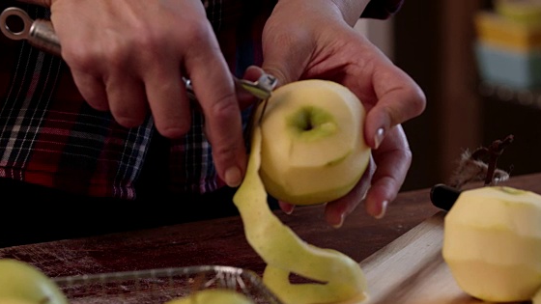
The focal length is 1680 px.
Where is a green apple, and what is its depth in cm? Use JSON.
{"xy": [312, 142], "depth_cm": 98.3}
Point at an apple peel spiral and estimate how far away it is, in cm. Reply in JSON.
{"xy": [289, 244], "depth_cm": 97.8}
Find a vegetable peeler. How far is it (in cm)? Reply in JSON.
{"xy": [53, 45], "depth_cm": 102.6}
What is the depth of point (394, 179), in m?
1.104
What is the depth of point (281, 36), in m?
1.118
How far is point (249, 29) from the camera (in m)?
1.280
